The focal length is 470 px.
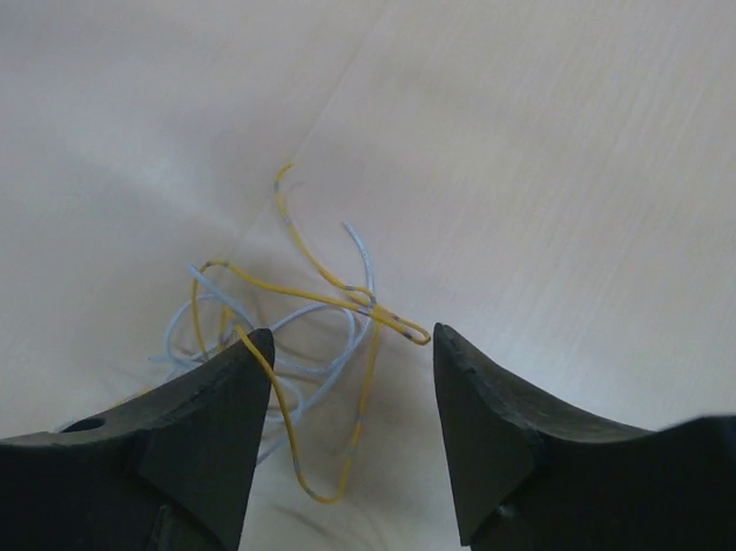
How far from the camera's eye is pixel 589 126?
0.194 meters

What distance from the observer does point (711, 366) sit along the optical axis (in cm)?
17.9

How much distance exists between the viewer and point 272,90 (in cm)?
19.6

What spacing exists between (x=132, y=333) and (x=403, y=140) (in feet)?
0.439

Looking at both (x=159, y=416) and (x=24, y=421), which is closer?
(x=159, y=416)

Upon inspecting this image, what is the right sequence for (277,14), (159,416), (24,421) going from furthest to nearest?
(277,14) → (24,421) → (159,416)

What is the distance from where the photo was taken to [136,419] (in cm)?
7.8

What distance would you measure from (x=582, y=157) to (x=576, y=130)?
0.47 inches

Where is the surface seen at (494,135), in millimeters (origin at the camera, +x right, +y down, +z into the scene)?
(53, -58, 193)

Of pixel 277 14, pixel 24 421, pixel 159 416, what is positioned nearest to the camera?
pixel 159 416

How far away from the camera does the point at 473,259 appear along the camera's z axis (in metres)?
0.185

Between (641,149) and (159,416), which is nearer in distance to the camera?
(159,416)

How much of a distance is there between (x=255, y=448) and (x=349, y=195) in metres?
0.105

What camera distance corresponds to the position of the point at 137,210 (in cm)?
18.9

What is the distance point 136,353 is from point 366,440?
0.095 metres

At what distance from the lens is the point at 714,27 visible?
200 millimetres

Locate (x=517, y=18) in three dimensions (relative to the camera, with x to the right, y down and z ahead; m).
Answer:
(0.065, -0.112, 0.201)

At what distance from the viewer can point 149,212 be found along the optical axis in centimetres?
18.8

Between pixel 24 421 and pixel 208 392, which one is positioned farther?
pixel 24 421

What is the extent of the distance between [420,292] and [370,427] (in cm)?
5.5

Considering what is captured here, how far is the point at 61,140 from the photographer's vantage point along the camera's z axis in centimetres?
19.3

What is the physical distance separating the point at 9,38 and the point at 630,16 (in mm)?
270

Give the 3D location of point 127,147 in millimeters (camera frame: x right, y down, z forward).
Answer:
(-101, -54, 193)
